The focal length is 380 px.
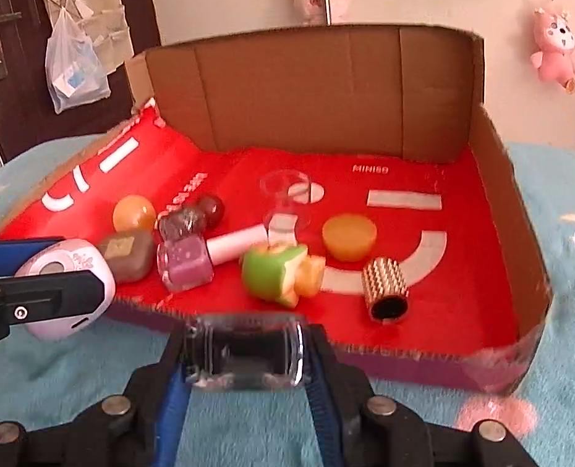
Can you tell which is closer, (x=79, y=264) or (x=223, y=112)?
(x=79, y=264)

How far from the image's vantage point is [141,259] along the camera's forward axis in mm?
257

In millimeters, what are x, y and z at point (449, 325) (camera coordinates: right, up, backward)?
(95, -52, -202)

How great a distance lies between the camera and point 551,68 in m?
0.855

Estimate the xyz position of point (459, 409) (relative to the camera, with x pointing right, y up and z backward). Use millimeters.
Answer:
(89, -88, -163)

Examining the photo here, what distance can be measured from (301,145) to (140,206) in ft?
0.615

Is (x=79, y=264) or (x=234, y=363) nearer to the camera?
(x=234, y=363)

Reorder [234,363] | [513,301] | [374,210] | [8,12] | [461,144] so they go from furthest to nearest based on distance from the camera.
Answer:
[8,12] → [461,144] → [374,210] → [513,301] → [234,363]

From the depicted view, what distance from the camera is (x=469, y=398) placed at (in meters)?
0.167

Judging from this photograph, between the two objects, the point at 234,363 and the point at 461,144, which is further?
the point at 461,144

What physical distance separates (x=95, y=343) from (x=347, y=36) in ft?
1.088

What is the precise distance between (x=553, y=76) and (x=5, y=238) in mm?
1308

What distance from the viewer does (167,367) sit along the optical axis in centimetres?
8.8

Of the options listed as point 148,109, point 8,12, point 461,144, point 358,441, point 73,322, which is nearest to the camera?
point 358,441

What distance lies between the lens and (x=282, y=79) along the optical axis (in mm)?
365

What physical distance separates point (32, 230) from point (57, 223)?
0.028 meters

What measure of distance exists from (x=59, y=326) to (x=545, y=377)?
0.250 metres

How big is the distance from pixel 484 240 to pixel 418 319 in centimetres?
7.7

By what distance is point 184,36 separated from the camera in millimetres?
1308

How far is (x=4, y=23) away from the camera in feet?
2.273

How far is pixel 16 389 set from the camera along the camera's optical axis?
0.184m

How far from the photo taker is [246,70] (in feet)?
1.210

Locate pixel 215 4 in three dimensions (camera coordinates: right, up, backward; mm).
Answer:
(-242, 844, -1188)
